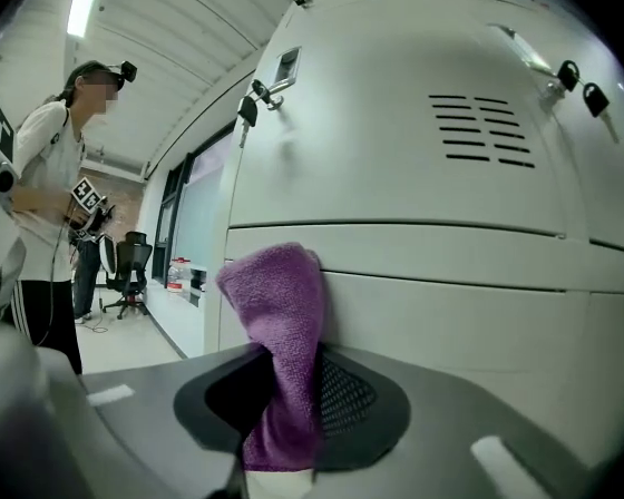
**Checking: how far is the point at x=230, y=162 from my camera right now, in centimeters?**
around 17.1 centimeters

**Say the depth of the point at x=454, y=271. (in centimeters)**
around 7.7 centimeters

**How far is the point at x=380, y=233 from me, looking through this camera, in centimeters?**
around 9.7 centimeters

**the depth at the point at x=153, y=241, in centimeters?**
around 244.7 centimeters

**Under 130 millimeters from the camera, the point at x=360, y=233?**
yes

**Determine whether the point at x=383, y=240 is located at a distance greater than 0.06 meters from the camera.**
yes

